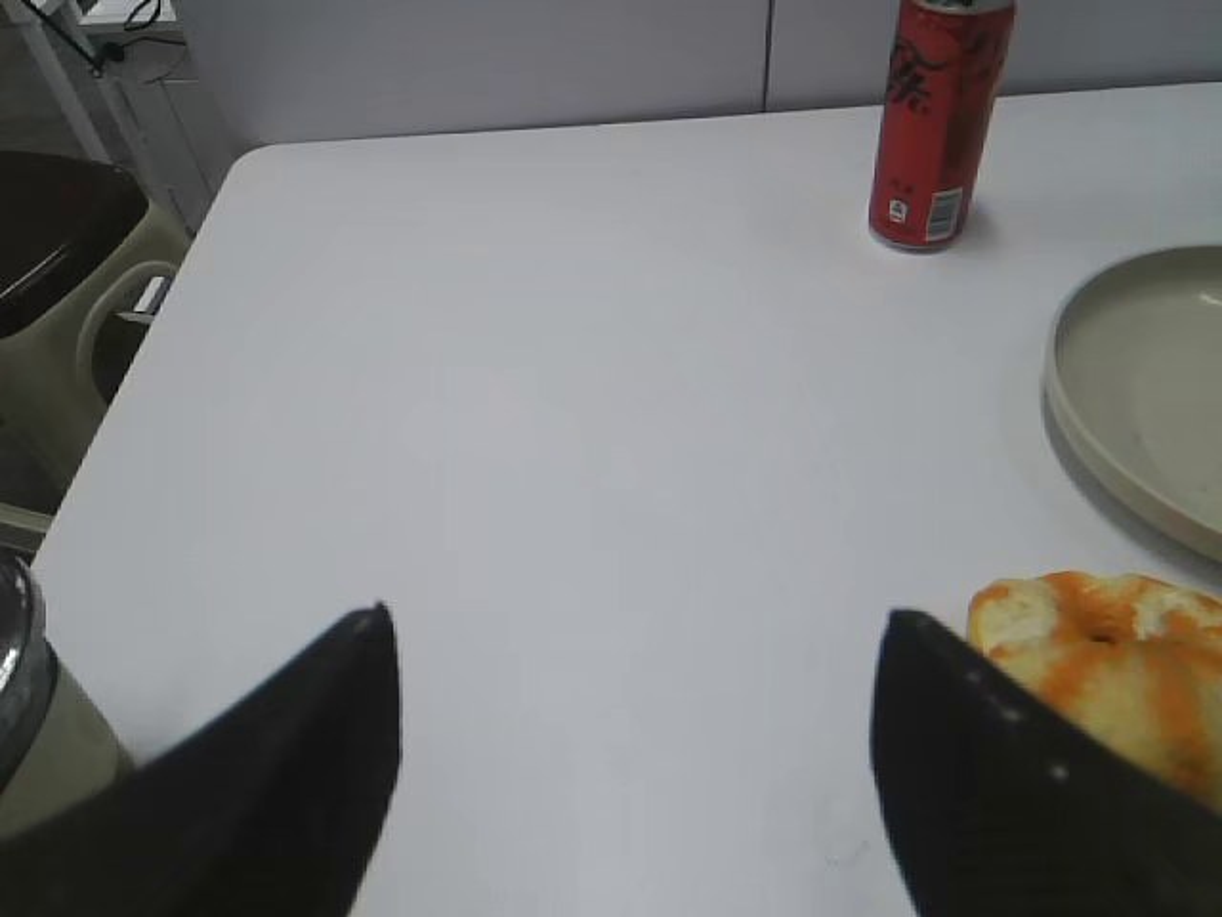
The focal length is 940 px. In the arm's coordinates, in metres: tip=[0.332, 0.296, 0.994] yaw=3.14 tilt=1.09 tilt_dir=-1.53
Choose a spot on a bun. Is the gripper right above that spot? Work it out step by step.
Bun: at (1106, 660)
Going straight down, the gripper lands: below the image
Error right in the image ~ 0.135 m
Error up in the image ~ 0.087 m
Image right, in the arm's axes = (cos(yaw), sin(yaw)) = (cos(3.14), sin(3.14)) = (-1.000, 0.002)
Image up, in the arm's axes = (-sin(yaw), cos(yaw)) = (-0.002, -1.000)
Move = error right * image right + error up * image up = 0.135 * (-1.000, 0.002) + 0.087 * (-0.002, -1.000) = (-0.135, -0.087) m
New position = tip + move = (0.332, 0.296) + (-0.135, -0.087) = (0.197, 0.209) m
Distance to move = sqrt((-0.135)**2 + (-0.087)**2) = 0.161 m
Lined up (within 0.02 m)? 0.161 >= 0.02, so no
